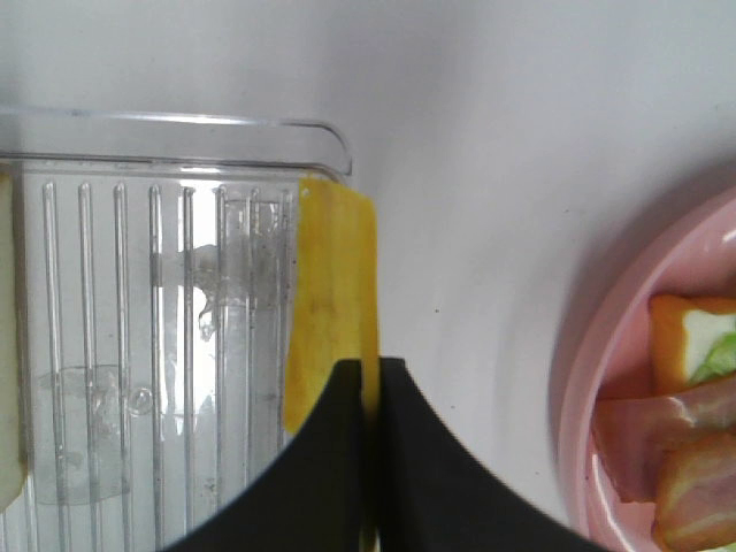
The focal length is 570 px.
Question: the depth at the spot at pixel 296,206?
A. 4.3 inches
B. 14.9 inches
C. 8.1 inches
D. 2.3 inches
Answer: C.

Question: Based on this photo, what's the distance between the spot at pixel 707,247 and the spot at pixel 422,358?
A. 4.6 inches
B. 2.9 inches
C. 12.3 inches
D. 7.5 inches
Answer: A.

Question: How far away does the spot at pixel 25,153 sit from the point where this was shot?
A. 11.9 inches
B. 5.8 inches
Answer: B.

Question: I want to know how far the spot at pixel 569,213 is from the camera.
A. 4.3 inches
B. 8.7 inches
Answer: B.

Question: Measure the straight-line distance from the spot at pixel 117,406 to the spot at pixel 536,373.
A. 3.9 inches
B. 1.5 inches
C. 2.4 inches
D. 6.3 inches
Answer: D.

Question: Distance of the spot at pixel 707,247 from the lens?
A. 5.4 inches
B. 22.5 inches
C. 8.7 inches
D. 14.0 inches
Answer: C.

